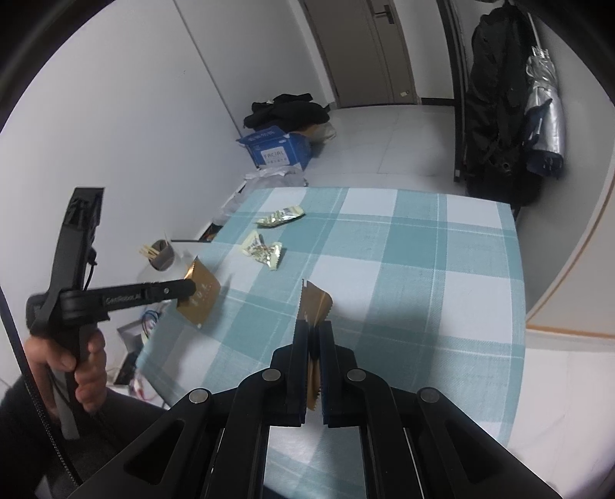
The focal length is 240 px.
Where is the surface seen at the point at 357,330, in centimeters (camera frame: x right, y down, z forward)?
(3.9, 5.8, 20.8)

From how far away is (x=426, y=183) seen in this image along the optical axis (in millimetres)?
931

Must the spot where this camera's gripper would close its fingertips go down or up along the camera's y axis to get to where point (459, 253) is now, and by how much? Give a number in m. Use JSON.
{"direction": "up", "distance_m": 0.051}

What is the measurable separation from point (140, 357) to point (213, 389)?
0.528 ft

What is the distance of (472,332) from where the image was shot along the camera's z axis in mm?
167

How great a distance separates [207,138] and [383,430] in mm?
1277

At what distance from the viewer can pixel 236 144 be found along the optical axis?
1153mm

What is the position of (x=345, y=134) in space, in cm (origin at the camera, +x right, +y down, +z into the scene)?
(22.9, -96.4, 152.1)

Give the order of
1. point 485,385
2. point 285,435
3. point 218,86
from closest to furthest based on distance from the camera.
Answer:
point 485,385 → point 285,435 → point 218,86

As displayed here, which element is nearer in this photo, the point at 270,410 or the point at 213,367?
the point at 270,410

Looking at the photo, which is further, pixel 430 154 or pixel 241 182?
pixel 241 182

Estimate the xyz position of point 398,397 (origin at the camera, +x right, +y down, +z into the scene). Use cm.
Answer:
(2.9, 4.4, 6.8)

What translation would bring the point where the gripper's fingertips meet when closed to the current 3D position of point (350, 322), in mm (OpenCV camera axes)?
(33, 16, 87)

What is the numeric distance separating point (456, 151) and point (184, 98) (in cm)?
123.6

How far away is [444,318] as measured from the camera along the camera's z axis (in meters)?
0.18

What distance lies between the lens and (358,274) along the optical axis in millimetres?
246

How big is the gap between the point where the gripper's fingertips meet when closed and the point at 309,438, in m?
0.11

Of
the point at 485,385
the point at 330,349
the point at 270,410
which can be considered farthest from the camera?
the point at 485,385

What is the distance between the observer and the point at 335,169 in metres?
1.22

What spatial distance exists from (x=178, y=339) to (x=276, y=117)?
115.2 centimetres

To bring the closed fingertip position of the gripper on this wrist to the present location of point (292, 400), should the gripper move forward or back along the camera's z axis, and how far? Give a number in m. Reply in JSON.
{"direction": "back", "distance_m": 0.060}

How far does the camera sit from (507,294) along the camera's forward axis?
0.561 ft

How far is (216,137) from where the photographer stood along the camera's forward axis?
1.02 m

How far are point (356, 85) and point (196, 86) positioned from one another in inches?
64.87

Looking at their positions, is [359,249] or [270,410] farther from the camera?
[359,249]

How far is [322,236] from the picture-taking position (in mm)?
296

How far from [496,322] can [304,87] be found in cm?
218.8
